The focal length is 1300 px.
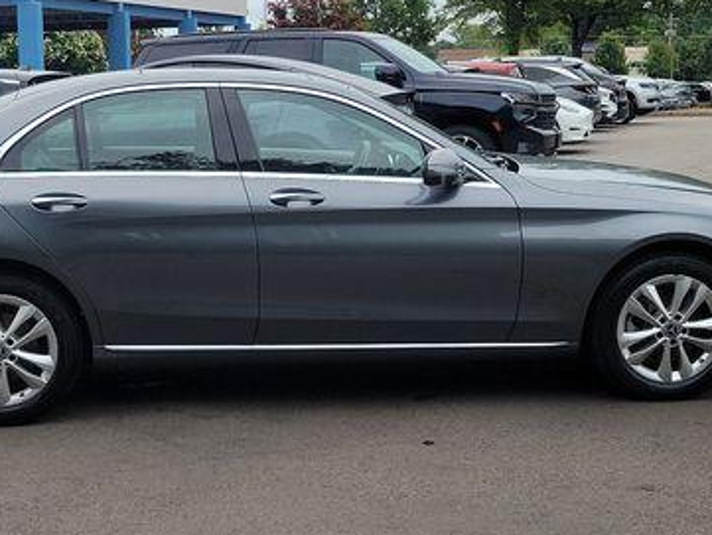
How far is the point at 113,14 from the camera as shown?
40.5m

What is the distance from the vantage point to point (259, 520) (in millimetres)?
4803

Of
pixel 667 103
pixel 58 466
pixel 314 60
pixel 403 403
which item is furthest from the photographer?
pixel 667 103

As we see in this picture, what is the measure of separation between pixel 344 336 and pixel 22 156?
5.78 feet

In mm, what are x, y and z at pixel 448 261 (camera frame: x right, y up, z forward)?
(438, 28, 6214)

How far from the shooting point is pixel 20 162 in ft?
20.1

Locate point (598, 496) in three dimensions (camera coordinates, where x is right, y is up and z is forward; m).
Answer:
(0.93, -0.88, 5.08)

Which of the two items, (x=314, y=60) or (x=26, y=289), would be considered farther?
(x=314, y=60)

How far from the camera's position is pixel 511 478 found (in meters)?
5.28

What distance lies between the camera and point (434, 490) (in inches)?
202

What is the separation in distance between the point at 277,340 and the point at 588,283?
4.96 ft

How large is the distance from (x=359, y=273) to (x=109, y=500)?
1738mm

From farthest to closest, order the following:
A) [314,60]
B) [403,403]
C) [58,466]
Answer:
[314,60] > [403,403] > [58,466]

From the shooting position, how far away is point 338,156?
6.32 metres

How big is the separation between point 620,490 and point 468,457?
70 cm

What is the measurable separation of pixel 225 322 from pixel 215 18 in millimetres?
43054

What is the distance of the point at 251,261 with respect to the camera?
613 cm

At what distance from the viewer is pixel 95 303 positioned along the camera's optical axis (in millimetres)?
6070

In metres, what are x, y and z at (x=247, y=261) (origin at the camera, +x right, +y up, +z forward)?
(-0.51, 0.03, 6.13)

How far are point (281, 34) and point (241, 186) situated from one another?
9.45 m

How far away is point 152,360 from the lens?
618cm

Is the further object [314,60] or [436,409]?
[314,60]

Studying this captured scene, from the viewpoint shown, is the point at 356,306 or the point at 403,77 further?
the point at 403,77
